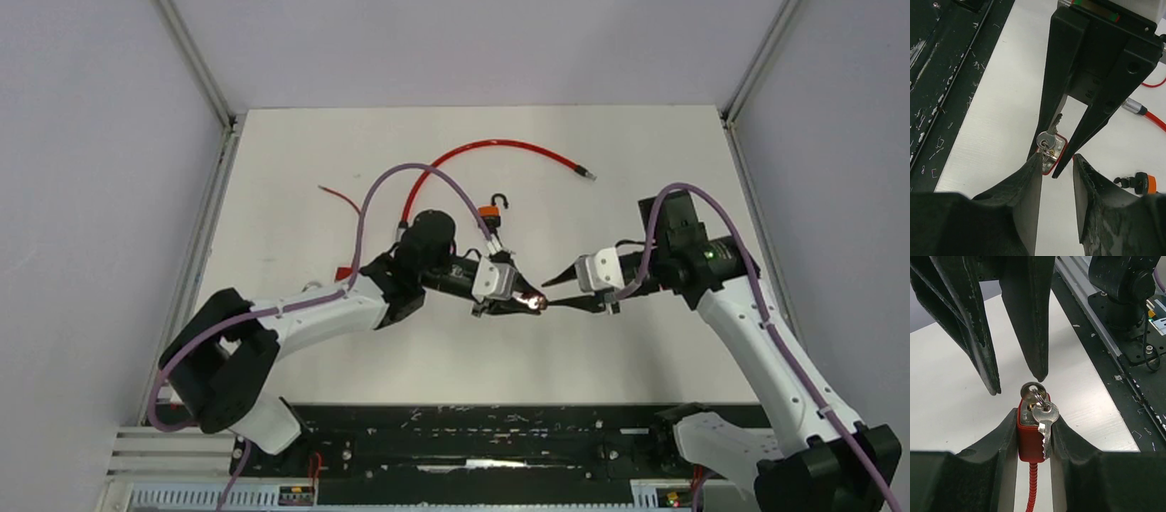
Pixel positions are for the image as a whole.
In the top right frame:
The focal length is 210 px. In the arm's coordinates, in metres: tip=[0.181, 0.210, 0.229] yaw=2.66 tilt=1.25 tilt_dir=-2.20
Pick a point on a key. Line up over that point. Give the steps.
Key: at (1046, 142)
Going straight down, the gripper lands at: (1050, 162)
Gap right in the picture: about -0.004 m
Gap up in the picture: about 0.015 m
Picture right, in the arm's axes = (cos(yaw), sin(yaw)) = (cos(2.66), sin(2.66)) = (-0.886, 0.463)
Picture up, in the arm's axes = (-sin(yaw), cos(yaw)) = (-0.463, -0.886)
Move = gap right * picture right + gap up * picture up = -0.004 * (-0.886, 0.463) + 0.015 * (-0.463, -0.886) = (-0.003, -0.015) m
Target = tip + move = (0.181, 0.210) + (-0.003, -0.015) = (0.178, 0.195) m
Length of the move = sqrt((-0.003)^2 + (-0.015)^2) = 0.015 m
Lined up before moving (within 0.02 m)? 0.015 < 0.02, so yes
